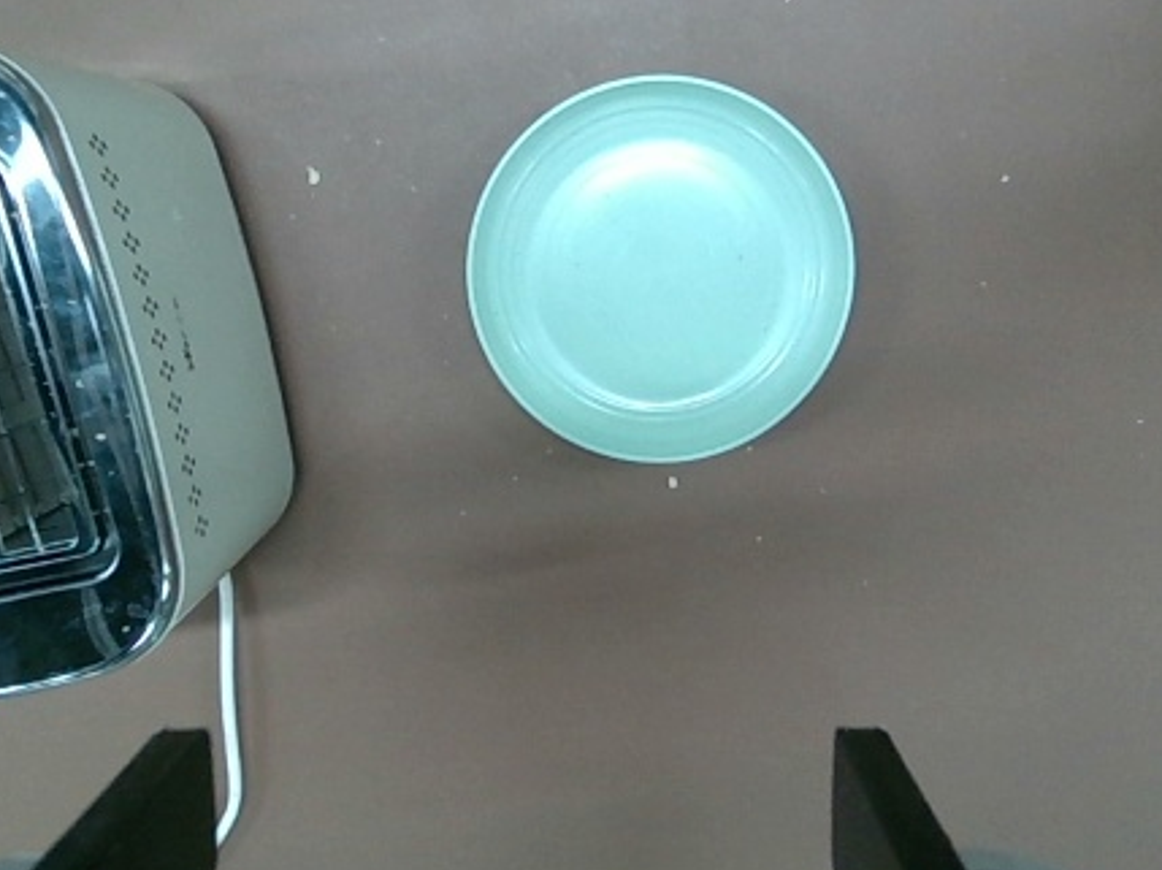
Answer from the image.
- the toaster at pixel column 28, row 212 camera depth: 375 millimetres.
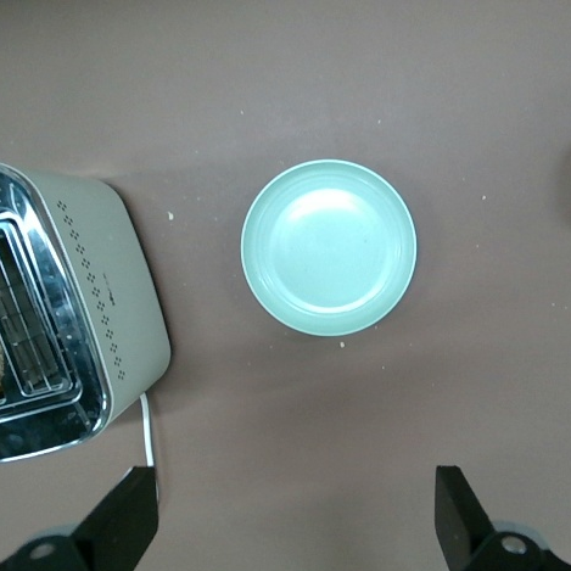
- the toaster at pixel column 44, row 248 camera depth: 376 millimetres.
